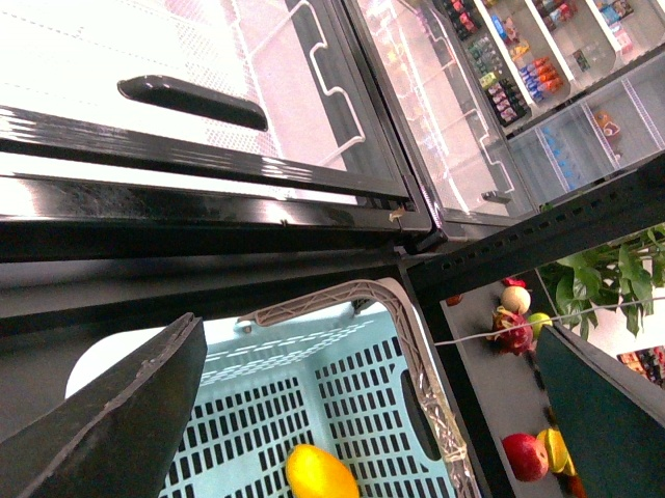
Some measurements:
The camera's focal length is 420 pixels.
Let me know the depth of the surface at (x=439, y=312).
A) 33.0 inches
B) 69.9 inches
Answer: A)
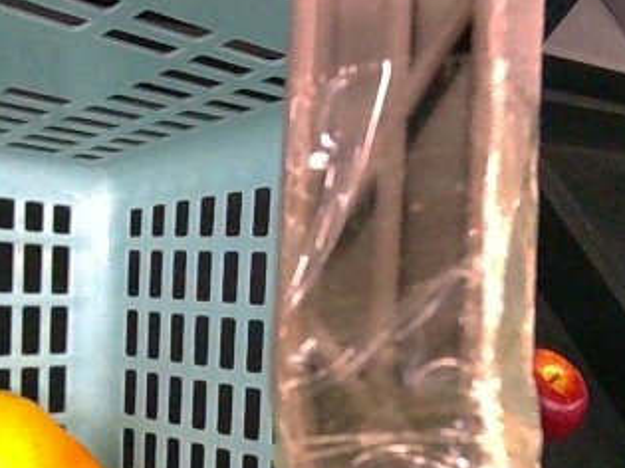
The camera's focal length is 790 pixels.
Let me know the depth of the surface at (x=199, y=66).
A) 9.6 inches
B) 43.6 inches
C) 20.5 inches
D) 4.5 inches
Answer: A)
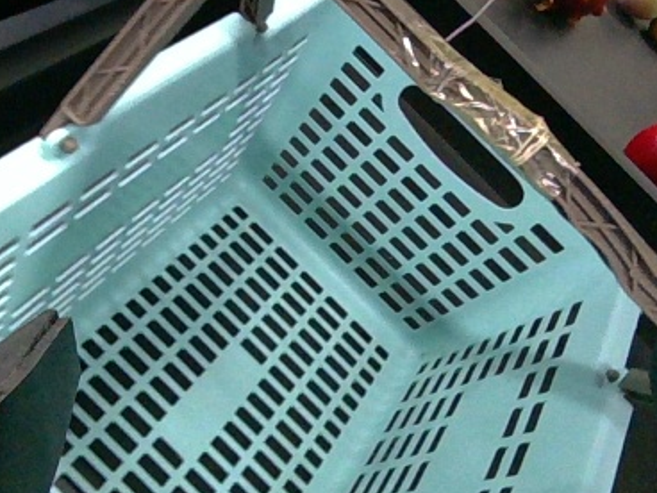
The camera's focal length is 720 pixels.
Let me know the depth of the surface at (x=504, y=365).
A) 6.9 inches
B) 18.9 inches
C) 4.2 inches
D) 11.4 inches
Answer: B)
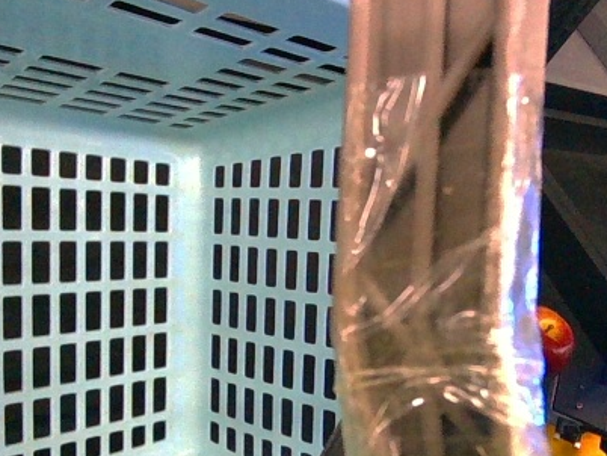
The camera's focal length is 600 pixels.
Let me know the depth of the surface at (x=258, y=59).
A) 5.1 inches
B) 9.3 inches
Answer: B)
